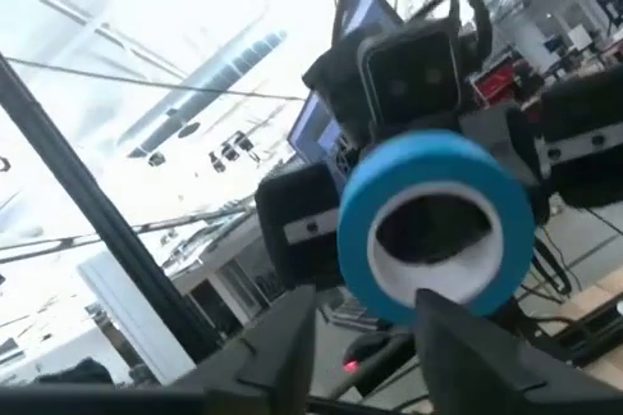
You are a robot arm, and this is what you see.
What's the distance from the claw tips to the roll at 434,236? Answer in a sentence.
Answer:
That's about 4.5 centimetres.
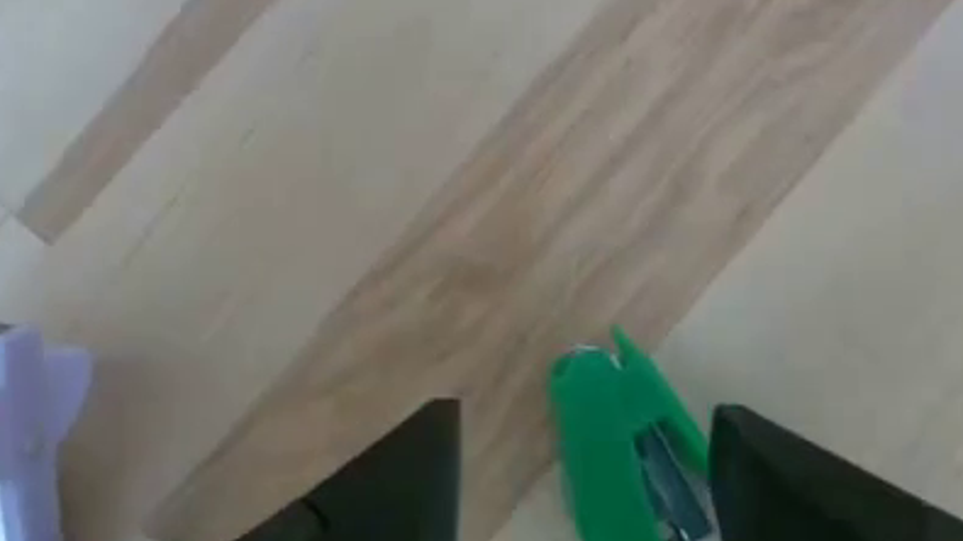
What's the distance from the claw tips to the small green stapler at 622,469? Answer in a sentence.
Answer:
That's about 2.8 centimetres.
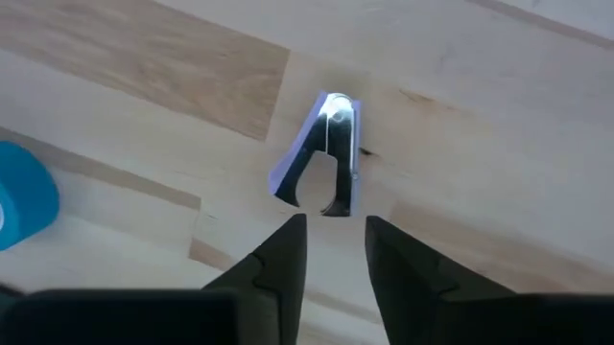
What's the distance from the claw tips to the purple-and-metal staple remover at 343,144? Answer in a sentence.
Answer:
That's about 4.7 centimetres.
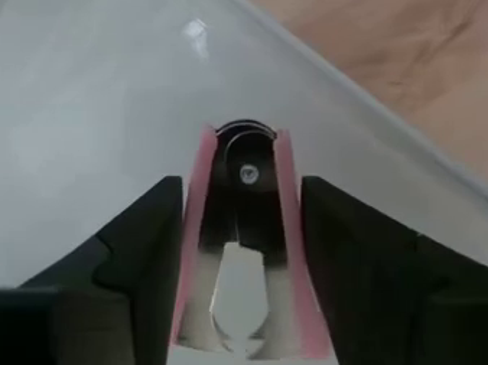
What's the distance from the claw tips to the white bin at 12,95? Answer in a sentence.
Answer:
That's about 9.2 centimetres.
